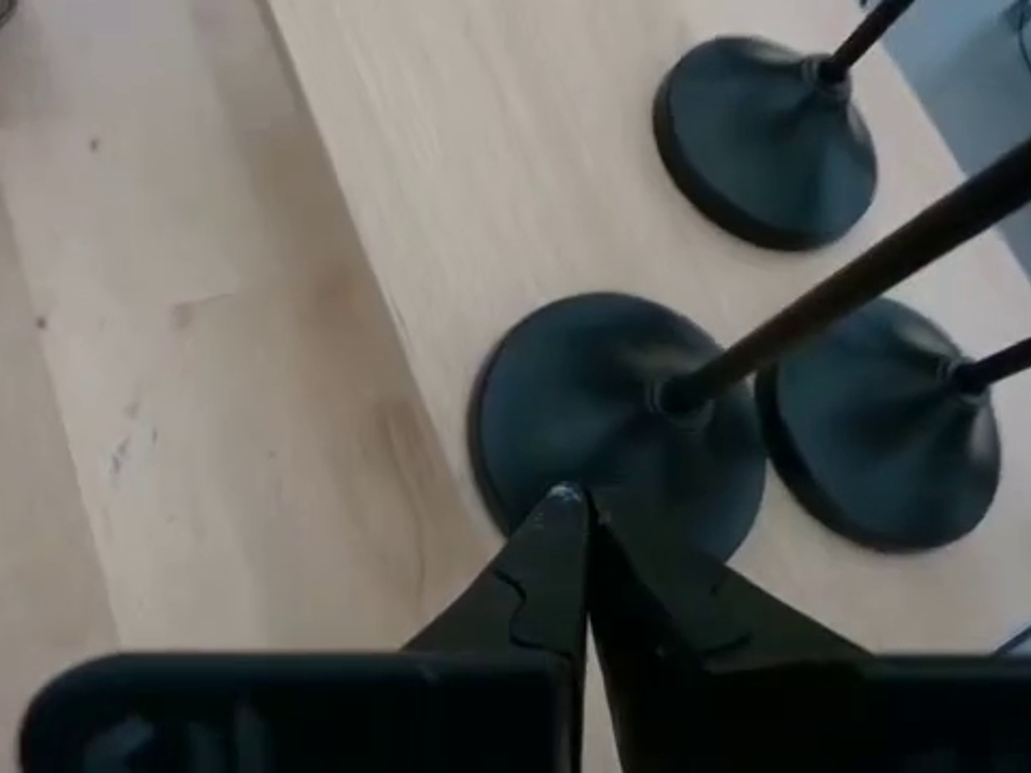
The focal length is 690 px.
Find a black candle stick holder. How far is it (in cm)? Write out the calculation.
Position in the image: (763, 140)
Edges: (659, 88), (866, 129)
Size in pixels = sqrt((866 - 659)**2 + (129 - 88)**2) = 211 px
Real size ~ 6.0 cm
Depth = focal length * real size / size in pixels = 690 * 6.0 / 211 = 19.6 cm
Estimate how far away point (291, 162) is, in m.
0.324
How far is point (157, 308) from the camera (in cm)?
28.5
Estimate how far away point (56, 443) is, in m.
0.258
